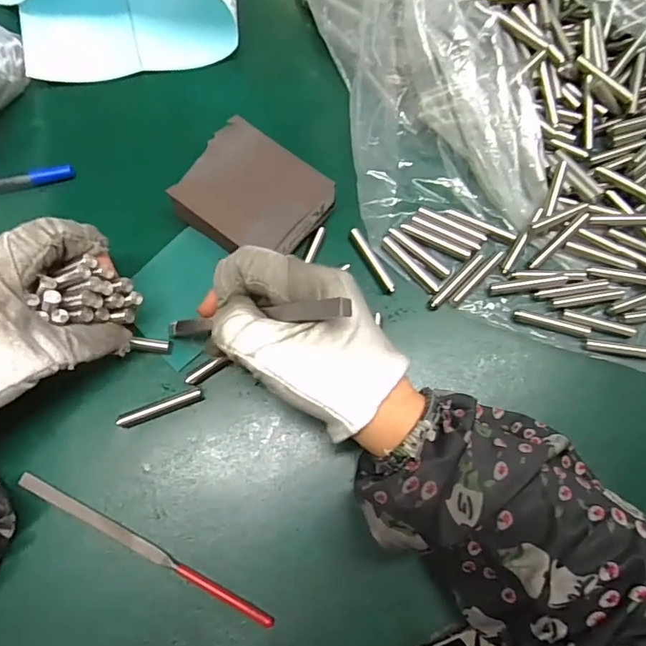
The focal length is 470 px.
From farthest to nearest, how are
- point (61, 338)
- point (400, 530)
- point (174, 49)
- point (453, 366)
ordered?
1. point (174, 49)
2. point (453, 366)
3. point (61, 338)
4. point (400, 530)

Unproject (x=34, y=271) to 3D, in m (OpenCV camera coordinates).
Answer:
(-0.136, -0.023, 0.236)

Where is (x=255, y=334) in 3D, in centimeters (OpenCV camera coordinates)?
(-2.9, 0.5, 20.9)

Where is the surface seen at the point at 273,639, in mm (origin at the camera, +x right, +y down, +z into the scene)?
(-26, 168, 241)

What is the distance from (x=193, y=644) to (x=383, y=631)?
0.10 metres

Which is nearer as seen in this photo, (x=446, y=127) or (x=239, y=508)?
(x=239, y=508)

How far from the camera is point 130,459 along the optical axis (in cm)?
27.1

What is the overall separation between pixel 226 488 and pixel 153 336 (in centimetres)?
9.9

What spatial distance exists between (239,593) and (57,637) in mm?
94

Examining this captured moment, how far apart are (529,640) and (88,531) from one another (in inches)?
9.04

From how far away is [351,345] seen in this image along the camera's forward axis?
8.44 inches

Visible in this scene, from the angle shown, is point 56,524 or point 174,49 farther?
point 174,49

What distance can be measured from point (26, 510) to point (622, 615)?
0.971 ft

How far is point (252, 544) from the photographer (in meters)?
0.26

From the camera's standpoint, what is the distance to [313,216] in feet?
0.97

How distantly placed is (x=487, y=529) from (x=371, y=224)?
19.3 centimetres

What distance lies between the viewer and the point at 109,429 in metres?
0.28

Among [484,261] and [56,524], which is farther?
[484,261]

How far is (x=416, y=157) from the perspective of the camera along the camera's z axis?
32.8 cm

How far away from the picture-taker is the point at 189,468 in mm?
268

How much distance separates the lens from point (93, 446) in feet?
0.90

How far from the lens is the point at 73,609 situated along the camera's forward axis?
246 mm

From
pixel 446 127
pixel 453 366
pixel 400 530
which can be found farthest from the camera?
pixel 446 127
